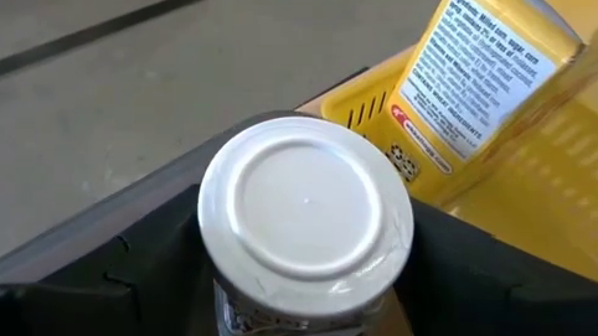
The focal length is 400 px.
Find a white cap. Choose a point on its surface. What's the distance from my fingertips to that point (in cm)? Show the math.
Where the fingertips would meet: pixel (293, 202), depth ≈ 11.0 cm
White cap: pixel (307, 213), depth ≈ 8.1 cm
Forward = object depth - fingertip depth = 8.1 - 11.0 = -2.9 cm
Right of the fingertips ≈ 0.0 cm
Down from the fingertips ≈ -0.3 cm
Straight-line distance = √(forward² + right² + down²) = √((-2.9)² + 0.0² + (-0.3)²) = 2.9 cm
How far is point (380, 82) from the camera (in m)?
0.18
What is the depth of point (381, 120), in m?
0.18
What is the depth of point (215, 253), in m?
0.08
